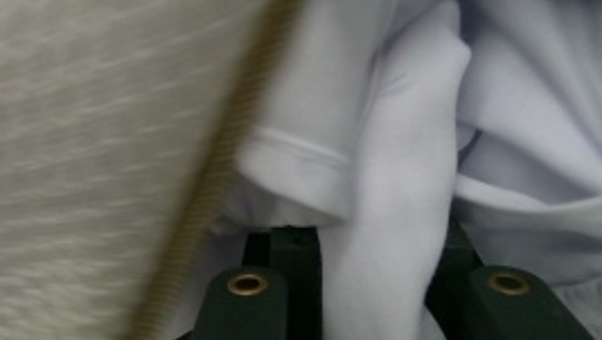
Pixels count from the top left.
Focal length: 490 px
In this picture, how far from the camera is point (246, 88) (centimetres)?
9.1

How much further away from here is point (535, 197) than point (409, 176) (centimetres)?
2.0

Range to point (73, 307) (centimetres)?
10.7

